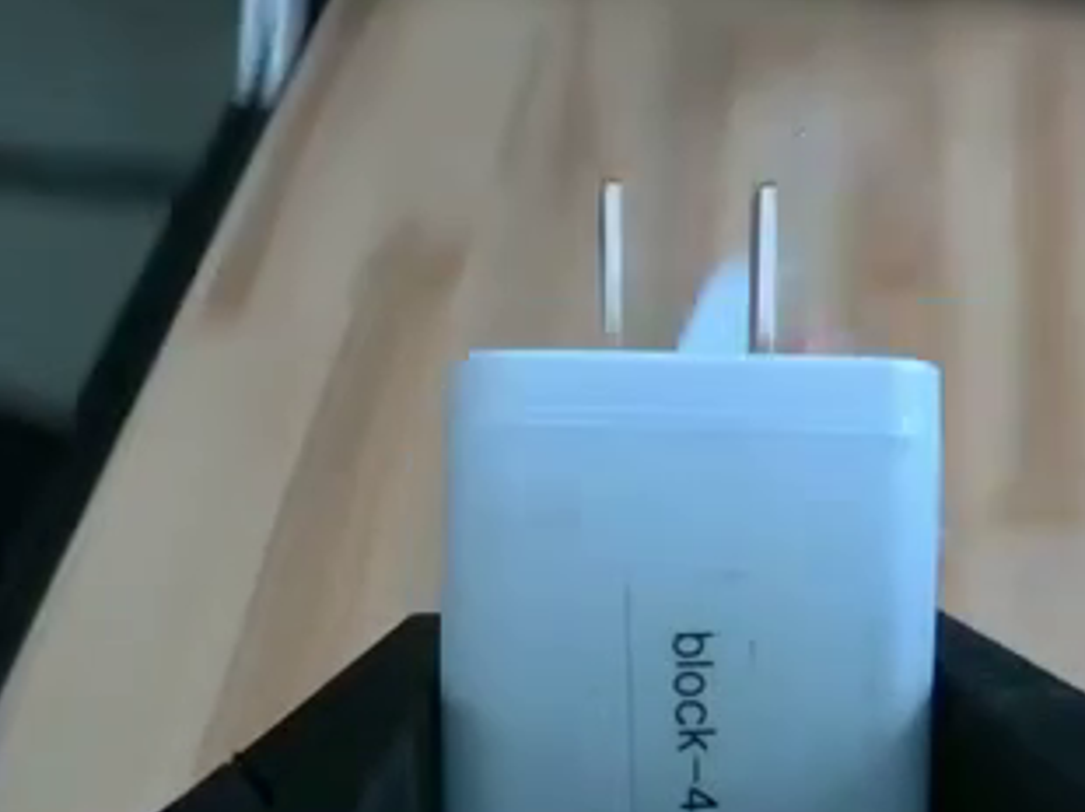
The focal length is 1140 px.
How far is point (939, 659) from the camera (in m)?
0.09
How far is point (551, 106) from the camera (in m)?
0.47
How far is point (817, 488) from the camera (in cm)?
8.7
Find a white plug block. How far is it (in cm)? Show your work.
Position in the image: (694, 488)
Edge pixels: (446, 591), (936, 612)
Apparent span = √((936 - 446)² + (612 - 591)²) = 490 px
Actual span ≈ 3.8 cm
Distance from the camera = focal length × actual span / apparent span = 1140 × 3.8 / 490 = 8.8 cm
